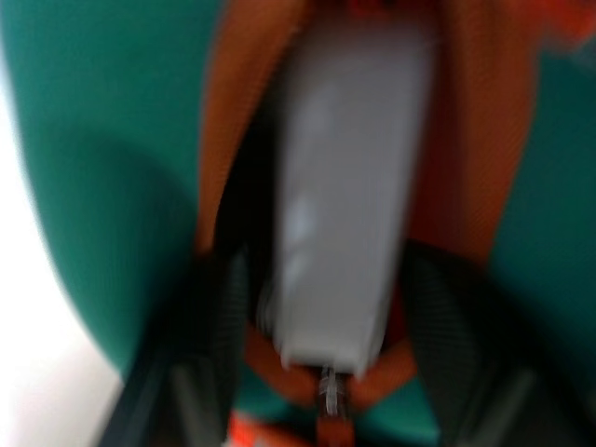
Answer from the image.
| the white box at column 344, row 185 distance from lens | 69 millimeters. |
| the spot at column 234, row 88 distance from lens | 65 millimeters. |
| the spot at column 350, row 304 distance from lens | 82 millimeters. |
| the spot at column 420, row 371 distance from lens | 81 millimeters. |
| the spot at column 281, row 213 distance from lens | 73 millimeters. |
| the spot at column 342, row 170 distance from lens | 68 millimeters. |
